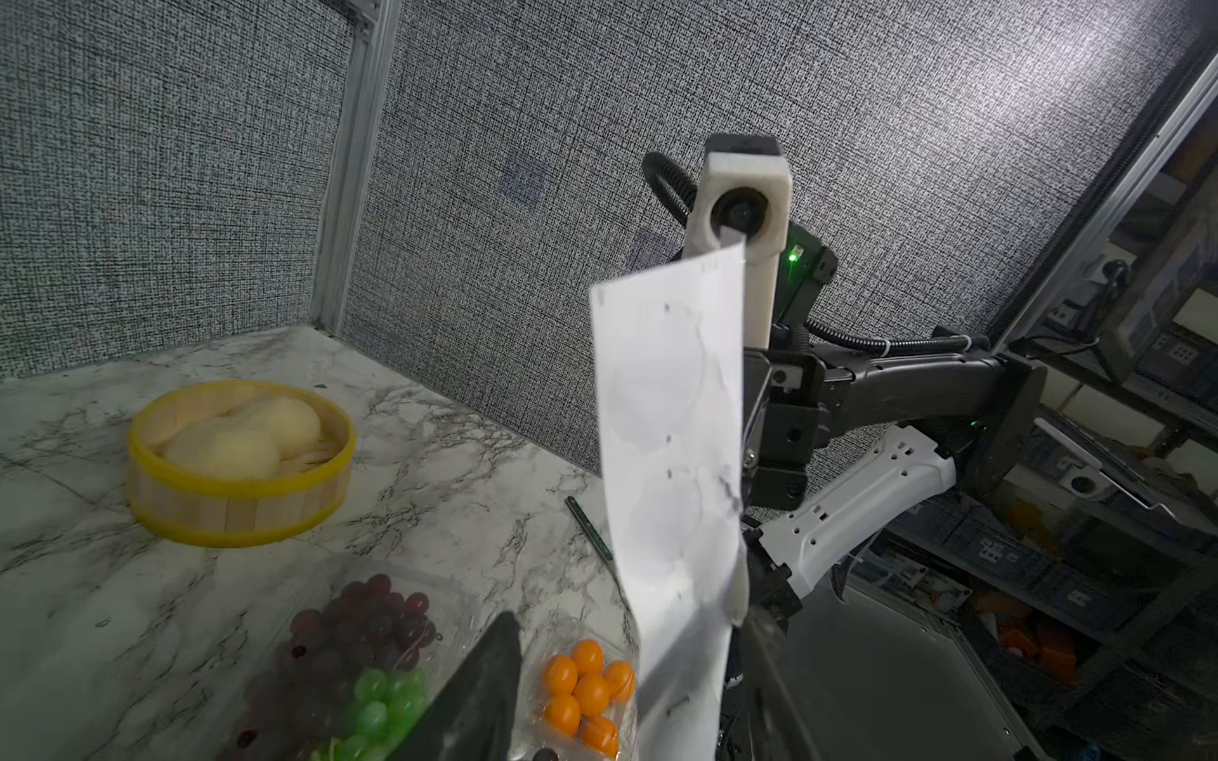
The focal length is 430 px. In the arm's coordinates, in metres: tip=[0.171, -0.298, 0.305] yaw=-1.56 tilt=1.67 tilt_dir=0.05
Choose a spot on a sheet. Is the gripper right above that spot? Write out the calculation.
Sheet: pixel (673, 429)
Where the gripper would land: below the image
Error right in the image ≈ -0.008 m
Error up in the image ≈ 0.005 m
Image right, in the arm's axes = (cos(yaw), sin(yaw)) = (cos(-1.56), sin(-1.56)) = (0.011, -1.000)
Image up, in the arm's axes = (-sin(yaw), cos(yaw)) = (1.000, 0.011)
Move = error right * image right + error up * image up = -0.008 * (0.011, -1.000) + 0.005 * (1.000, 0.011) = (0.005, 0.008) m
New position = tip + move = (0.171, -0.298) + (0.005, 0.008) = (0.176, -0.290) m
Length of the move = sqrt(0.005^2 + 0.008^2) = 0.009 m
Lined up (within 0.02 m)? 0.009 < 0.02, so yes
